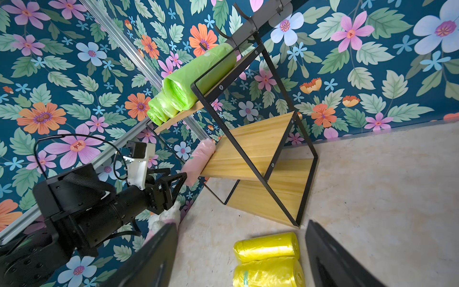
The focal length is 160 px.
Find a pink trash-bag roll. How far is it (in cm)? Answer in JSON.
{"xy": [193, 166], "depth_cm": 45.4}
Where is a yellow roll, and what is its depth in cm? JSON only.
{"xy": [273, 272], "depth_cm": 29.4}
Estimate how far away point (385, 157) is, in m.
0.377
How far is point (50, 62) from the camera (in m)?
0.533
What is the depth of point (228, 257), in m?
0.432
